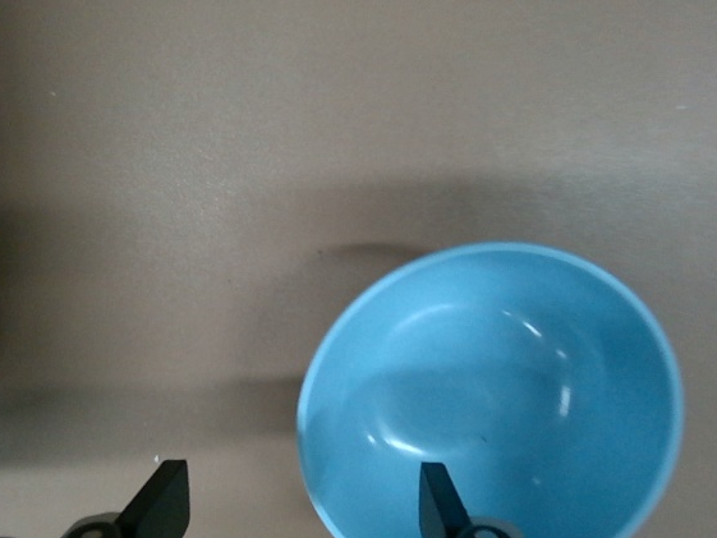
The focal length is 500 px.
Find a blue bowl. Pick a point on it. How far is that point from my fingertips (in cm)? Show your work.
Where the fingertips would meet: pixel (302, 499), depth ≈ 16.4 cm
Blue bowl: pixel (504, 363), depth ≈ 21.5 cm
Forward = object depth - fingertip depth = 21.5 - 16.4 = 5.1 cm
Right of the fingertips ≈ 8.4 cm
Down from the fingertips ≈ -4.0 cm
Total distance = sqrt(forward^2 + right^2 + down^2) = sqrt(5.1^2 + 8.4^2 + (-4.0)^2) = 10.6 cm
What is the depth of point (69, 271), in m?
0.21
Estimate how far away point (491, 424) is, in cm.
22.1
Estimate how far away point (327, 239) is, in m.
0.21
